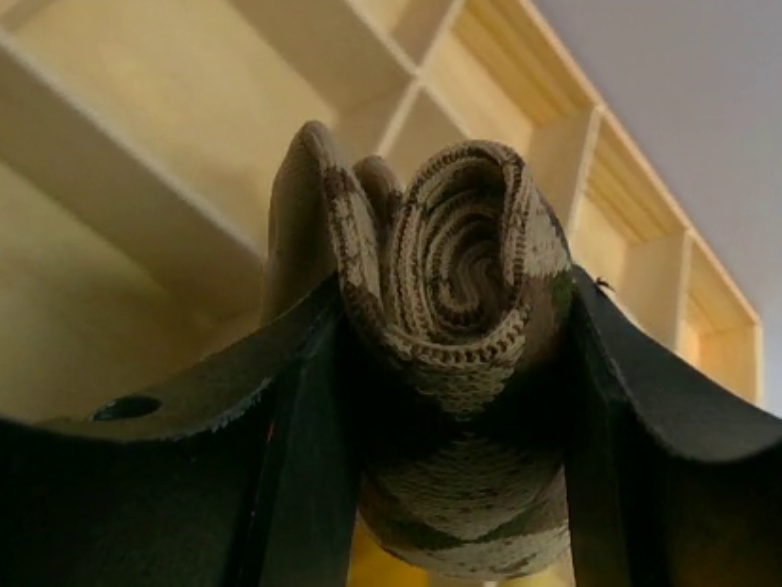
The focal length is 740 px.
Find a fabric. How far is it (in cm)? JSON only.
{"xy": [454, 268], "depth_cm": 12.1}
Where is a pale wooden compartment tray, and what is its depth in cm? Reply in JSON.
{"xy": [93, 167], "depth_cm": 20.1}
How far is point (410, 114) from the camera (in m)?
0.30
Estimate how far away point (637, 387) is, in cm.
8.4
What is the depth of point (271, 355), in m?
0.09
